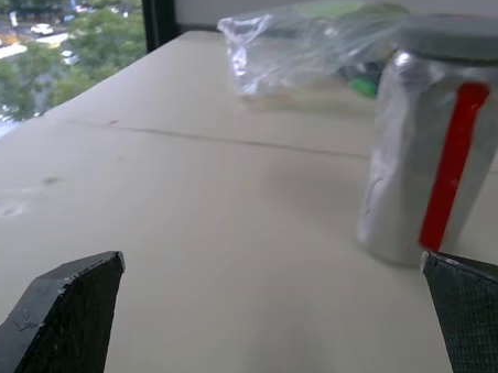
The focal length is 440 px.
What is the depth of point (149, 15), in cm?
69.7
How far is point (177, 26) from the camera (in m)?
0.69
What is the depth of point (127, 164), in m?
0.28
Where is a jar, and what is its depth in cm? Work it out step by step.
Position in the image: (439, 141)
Endpoints: (375, 130), (497, 150)
Span in pixels = sqrt((497 - 375)^2 + (150 - 130)^2) = 124 px
True span: about 4.7 cm
Distance = focal length * true span / span in pixels = 440 * 4.7 / 124 = 16.7 cm
